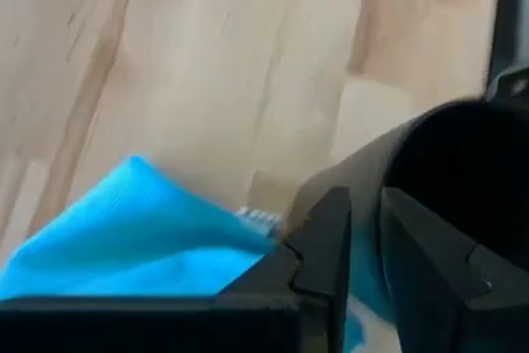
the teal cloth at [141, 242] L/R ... left
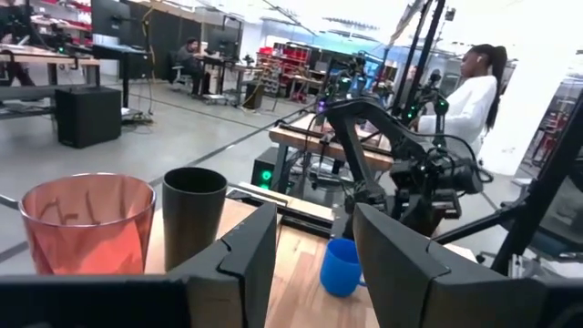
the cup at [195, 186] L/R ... left
